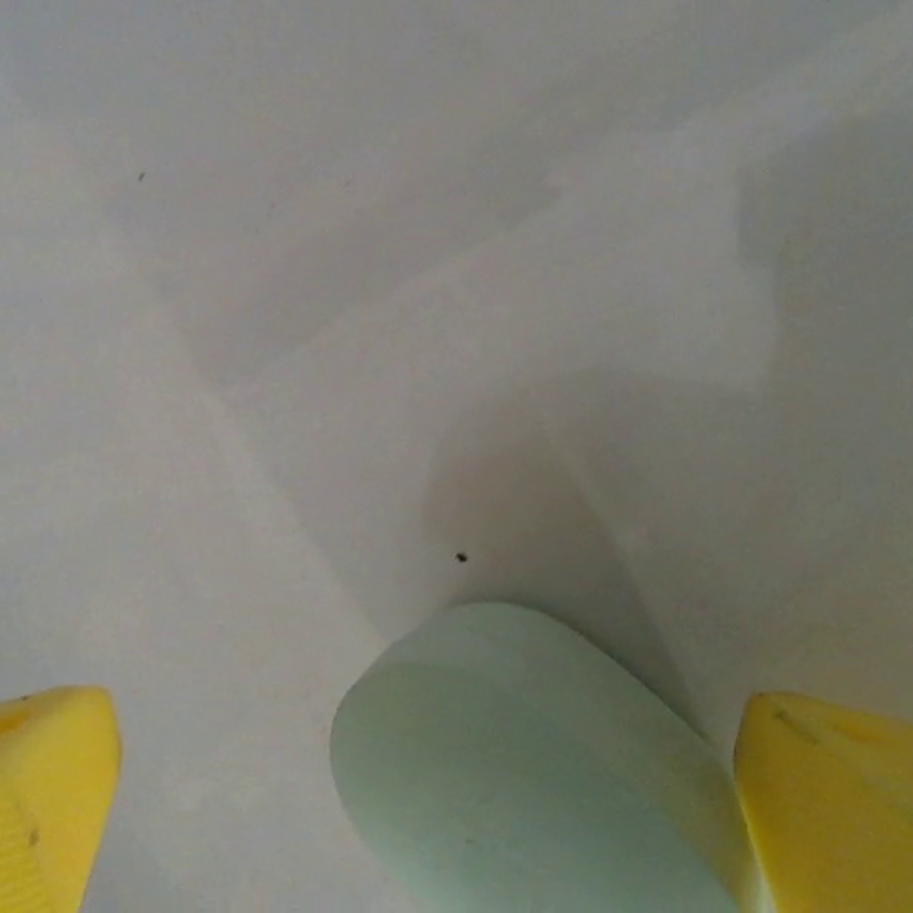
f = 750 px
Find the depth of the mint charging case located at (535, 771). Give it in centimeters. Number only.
8.7
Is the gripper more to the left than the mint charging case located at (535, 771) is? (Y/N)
Y
